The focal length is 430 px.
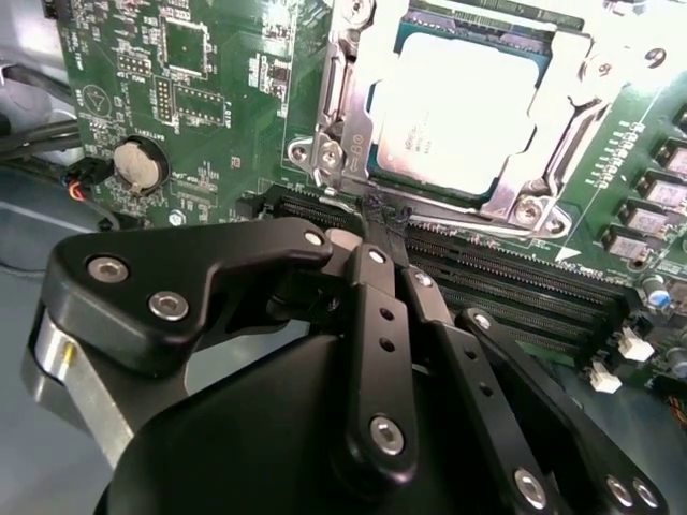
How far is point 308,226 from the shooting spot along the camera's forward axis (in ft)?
0.378

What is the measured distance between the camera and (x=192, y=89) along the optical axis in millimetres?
153

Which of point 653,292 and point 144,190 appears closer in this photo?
point 653,292

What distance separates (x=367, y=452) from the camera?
0.059 metres

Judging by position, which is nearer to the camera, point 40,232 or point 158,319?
point 158,319

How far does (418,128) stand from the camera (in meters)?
0.132

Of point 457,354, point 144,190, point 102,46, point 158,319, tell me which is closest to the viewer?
point 158,319

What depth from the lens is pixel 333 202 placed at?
16.0 cm

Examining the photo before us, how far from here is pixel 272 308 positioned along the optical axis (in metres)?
0.110

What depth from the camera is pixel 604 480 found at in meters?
0.077

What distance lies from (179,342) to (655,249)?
0.153 m

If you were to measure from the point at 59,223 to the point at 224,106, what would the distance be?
4.30 inches

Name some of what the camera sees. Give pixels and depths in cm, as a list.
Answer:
- green board (184,64): 14.8 cm
- cover (553,122): 12.3 cm
- coin battery (141,161): 16.9 cm
- socket (323,156): 14.8 cm

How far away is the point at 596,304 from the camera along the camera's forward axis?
0.515ft

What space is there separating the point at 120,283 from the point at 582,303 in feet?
0.509

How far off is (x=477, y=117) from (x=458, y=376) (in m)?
0.079

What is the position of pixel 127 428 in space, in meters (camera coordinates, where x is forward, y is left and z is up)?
(0.061, 0.031, -0.025)

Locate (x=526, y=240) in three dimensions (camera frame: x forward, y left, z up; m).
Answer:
(0.153, -0.067, 0.005)
